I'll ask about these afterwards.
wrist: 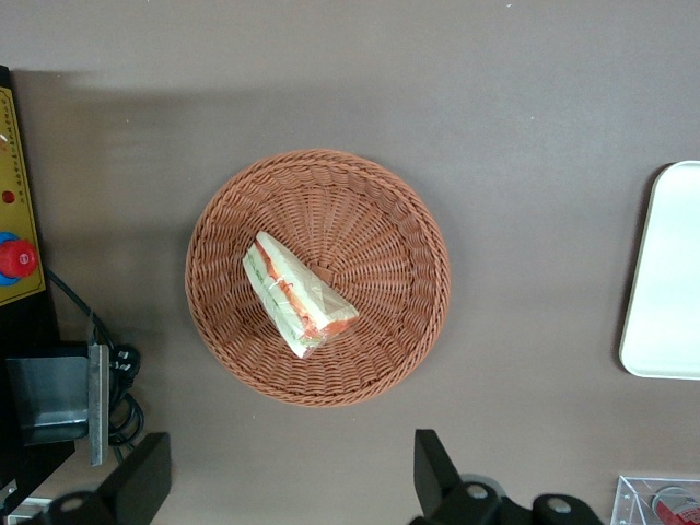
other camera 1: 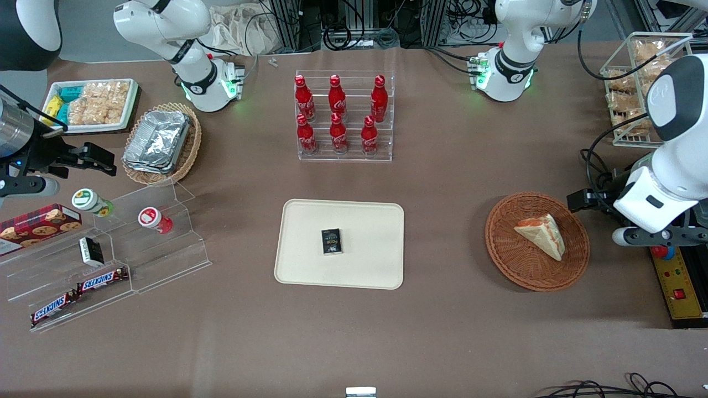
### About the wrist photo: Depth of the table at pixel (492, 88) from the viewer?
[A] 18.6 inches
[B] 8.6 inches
A

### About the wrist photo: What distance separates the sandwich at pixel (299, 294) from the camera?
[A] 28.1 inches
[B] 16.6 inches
B

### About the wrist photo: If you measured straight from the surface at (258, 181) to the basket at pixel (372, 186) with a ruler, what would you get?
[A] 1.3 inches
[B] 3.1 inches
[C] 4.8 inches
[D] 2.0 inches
C

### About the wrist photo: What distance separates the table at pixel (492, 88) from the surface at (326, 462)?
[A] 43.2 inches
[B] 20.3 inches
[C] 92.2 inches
B

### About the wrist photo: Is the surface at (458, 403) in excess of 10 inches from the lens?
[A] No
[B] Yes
B

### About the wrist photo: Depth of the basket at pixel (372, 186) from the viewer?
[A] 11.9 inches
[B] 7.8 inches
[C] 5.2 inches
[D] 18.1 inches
D

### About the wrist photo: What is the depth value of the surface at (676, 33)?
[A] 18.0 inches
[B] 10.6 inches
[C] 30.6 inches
A

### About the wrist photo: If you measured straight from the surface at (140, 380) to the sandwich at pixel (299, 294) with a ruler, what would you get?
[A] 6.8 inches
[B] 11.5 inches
B

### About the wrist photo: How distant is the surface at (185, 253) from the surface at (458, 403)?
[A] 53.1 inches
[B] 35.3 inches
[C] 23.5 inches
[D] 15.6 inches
D

